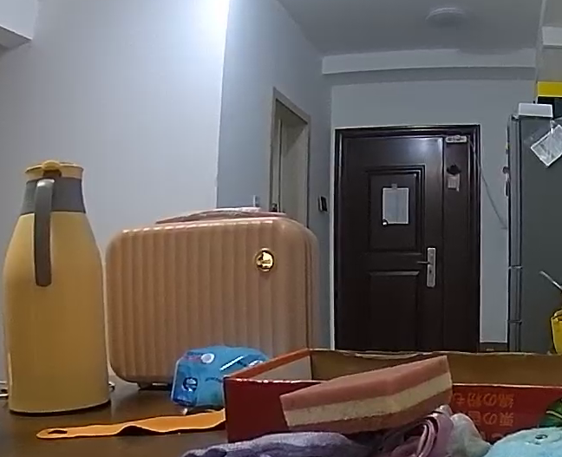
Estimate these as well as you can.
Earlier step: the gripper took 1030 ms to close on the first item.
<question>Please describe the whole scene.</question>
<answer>A table in a home holds a yellow jug, a ribbed peach-coloured case, a blue packet, an orange strip and an open red box with a pink-and-cream sponge at its edge. Some soft, cloth-like items lie in the foreground. Behind the table are pale walls, a dark door with a paper on it and a tall grey appliance that looks like a fridge.</answer>
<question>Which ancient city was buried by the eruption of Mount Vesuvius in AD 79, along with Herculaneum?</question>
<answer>Pompeii</answer>
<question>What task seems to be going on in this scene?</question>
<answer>Probably tidying or sorting household items</answer>
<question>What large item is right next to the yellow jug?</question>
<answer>A ribbed, peach-coloured case</answer>
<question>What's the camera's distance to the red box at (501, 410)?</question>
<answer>Somewhere near 0.4 m.</answer>
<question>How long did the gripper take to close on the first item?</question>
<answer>The gripper took 1030 ms to close on the first item.</answer>
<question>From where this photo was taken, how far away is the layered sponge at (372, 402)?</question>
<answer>About 0.4 m.</answer>
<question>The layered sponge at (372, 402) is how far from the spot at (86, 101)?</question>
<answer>The distance is about 3.4 m.</answer>
